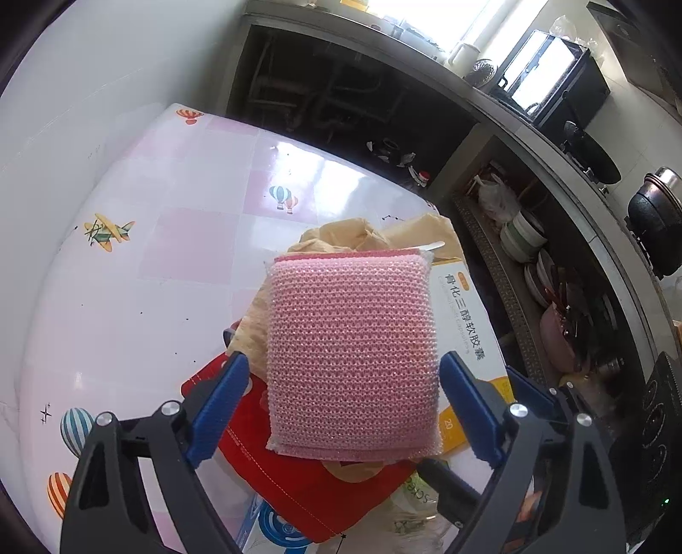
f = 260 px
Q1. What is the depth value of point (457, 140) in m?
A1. 0.936

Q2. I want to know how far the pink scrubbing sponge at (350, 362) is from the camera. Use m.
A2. 0.111

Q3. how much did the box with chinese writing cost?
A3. can't tell from the photo

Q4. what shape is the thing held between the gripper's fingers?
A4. it's roughly a rectangle with slightly rounded edges.

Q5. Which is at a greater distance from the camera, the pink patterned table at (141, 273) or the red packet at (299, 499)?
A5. pink patterned table

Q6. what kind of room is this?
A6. looks like a kitchen

